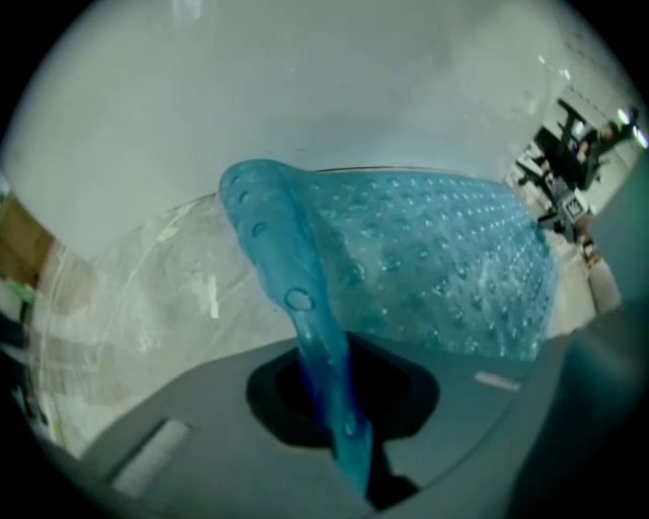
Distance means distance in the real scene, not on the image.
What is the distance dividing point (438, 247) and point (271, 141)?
0.229 meters

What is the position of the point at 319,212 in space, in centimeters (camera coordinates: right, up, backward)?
(-1.1, 4.0, -13.5)

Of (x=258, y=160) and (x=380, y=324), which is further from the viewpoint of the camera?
(x=258, y=160)

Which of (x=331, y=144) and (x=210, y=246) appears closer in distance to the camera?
(x=210, y=246)

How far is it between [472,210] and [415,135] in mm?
160

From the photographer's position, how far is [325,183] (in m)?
0.152

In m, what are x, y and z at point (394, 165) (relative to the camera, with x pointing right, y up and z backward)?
(0.109, 0.159, -0.233)

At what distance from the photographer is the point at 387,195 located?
18.8 cm

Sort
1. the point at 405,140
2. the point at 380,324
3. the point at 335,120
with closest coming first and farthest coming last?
1. the point at 380,324
2. the point at 335,120
3. the point at 405,140

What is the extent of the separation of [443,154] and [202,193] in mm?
423

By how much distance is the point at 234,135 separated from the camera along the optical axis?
12.5 centimetres

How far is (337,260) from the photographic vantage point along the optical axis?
12.3 cm

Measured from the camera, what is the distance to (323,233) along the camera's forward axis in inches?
5.03

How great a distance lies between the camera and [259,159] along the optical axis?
158 mm

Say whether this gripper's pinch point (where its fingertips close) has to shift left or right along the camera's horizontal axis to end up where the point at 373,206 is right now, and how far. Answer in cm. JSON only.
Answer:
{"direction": "right", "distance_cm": 4.1}

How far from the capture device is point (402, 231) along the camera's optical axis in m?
0.158

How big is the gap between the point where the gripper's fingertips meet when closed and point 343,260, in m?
0.052

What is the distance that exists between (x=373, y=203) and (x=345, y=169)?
3.21 inches

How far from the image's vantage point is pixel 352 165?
211mm

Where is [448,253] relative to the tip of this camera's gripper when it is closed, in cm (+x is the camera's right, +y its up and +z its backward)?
(12.4, 5.6, -4.0)

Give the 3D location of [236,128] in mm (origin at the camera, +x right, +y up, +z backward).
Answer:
(-103, 139, -120)

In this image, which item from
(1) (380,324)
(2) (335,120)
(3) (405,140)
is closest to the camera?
(1) (380,324)

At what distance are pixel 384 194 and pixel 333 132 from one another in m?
0.104

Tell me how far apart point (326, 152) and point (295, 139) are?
0.148ft

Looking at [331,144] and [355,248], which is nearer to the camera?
[355,248]

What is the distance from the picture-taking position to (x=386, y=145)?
196 millimetres
